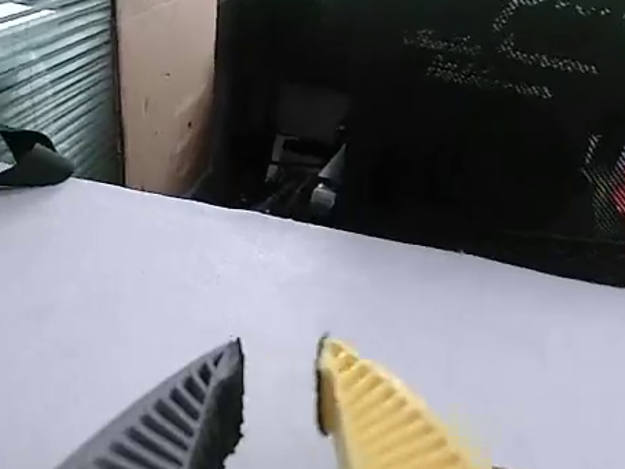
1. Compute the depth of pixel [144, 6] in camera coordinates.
101.9cm
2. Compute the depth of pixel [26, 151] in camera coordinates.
53.3cm
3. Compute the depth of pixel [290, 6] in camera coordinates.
160.2cm
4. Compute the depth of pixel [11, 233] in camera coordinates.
42.9cm
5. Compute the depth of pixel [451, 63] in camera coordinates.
58.6cm
